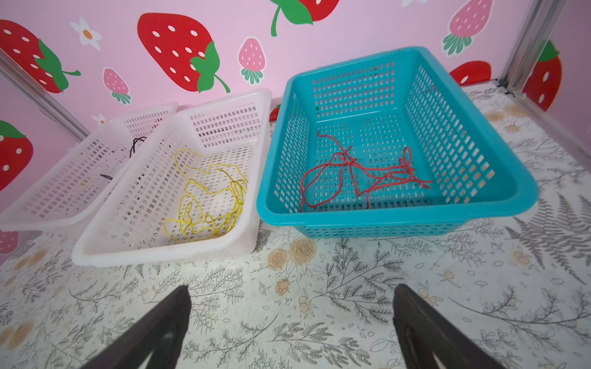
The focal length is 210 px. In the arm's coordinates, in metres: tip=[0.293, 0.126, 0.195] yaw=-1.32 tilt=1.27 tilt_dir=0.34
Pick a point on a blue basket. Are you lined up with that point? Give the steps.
Blue basket: at (383, 217)
Where the gripper would land if it went straight down: (335, 357)
Offset right in the image ≈ 0.069 m
Offset up in the image ≈ 0.081 m
Image right, in the arm's axes = (cos(yaw), sin(yaw)) = (cos(-1.32), sin(-1.32)) = (0.248, -0.969)
Image up, in the arm's axes = (-sin(yaw), cos(yaw)) = (0.969, 0.248)
Move = offset right · image right + offset up · image up = 0.069 · (0.248, -0.969) + 0.081 · (0.969, 0.248) = (0.096, -0.047) m
New position = tip + move = (0.293, 0.126) + (0.096, -0.047) = (0.389, 0.079) m
Length of the move = √(0.096² + (-0.047)²) = 0.107 m
Lined up (within 0.02 m)? 0.107 ≥ 0.02, so no
